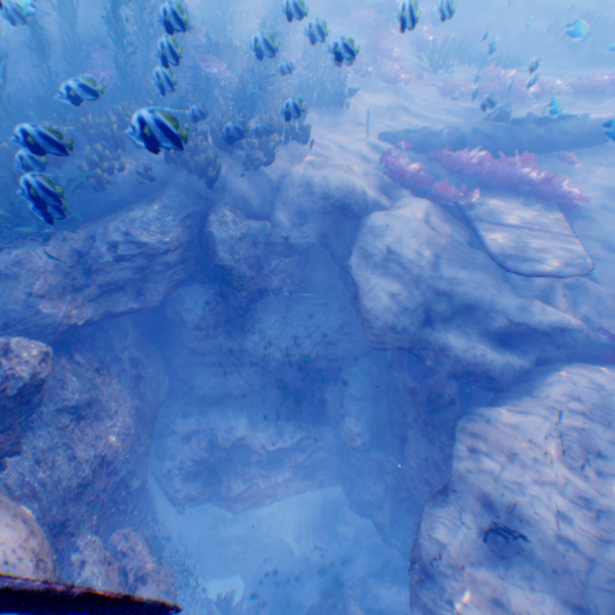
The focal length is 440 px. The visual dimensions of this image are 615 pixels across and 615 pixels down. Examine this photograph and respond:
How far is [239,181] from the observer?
33.6 feet

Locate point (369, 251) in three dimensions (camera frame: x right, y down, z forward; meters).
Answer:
(1.35, -1.27, 9.70)

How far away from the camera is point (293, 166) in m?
10.6

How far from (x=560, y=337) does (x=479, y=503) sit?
4084 millimetres

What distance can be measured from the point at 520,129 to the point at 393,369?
7.88 metres

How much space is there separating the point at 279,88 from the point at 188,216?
5.77 metres

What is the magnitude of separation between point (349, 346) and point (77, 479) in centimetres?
688

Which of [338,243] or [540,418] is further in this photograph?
[338,243]

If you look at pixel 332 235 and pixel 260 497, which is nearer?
pixel 332 235

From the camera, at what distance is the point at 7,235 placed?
8.42 metres

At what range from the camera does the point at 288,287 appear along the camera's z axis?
11.2 m

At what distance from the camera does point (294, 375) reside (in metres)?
12.7

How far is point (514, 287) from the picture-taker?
9.79m

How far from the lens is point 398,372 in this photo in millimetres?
10343

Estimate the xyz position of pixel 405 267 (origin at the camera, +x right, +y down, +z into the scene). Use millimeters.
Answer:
(2091, -930, 9641)

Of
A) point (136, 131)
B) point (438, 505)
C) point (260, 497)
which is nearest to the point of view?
point (136, 131)

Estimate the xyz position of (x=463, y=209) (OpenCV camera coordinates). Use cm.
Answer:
(364, -237, 1044)

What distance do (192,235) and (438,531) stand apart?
23.6ft

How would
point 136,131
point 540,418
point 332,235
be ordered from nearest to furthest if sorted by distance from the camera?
1. point 136,131
2. point 540,418
3. point 332,235

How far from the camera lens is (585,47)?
762 inches

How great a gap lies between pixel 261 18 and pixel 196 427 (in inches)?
619

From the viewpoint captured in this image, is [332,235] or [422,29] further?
[422,29]

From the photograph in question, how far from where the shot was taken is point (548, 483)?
23.5 feet
